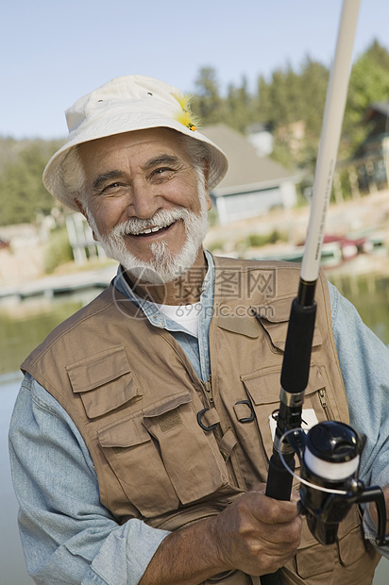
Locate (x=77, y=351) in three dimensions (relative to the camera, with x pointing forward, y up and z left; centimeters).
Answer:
(184, -19, 37)

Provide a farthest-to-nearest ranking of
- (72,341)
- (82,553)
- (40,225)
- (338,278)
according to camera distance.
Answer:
1. (40,225)
2. (338,278)
3. (72,341)
4. (82,553)

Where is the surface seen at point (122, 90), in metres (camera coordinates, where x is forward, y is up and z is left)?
(1.86, 0.65, 0.23)

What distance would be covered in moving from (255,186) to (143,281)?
1189 inches

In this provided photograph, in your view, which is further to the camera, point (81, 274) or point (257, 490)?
point (81, 274)

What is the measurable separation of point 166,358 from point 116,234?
0.42 metres

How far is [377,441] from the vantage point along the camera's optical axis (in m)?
1.74

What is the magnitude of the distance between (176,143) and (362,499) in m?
1.24

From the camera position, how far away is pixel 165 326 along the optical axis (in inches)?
71.9

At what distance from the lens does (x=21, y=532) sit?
1688 millimetres

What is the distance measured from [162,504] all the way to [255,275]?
0.80 metres

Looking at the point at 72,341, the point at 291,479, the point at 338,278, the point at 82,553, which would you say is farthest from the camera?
the point at 338,278

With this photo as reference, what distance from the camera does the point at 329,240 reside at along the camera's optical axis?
56.7ft

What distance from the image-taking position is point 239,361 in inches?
70.4

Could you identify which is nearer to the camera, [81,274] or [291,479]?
[291,479]

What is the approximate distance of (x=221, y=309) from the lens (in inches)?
73.9

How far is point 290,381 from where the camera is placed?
1.10 metres

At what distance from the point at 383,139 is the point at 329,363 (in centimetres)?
3559

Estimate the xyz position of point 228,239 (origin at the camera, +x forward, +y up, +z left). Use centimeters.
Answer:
(2462, 226, -146)

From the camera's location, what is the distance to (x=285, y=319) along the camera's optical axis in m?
1.83

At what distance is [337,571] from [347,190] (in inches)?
1303

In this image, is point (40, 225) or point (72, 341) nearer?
point (72, 341)

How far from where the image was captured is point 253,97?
7019 centimetres
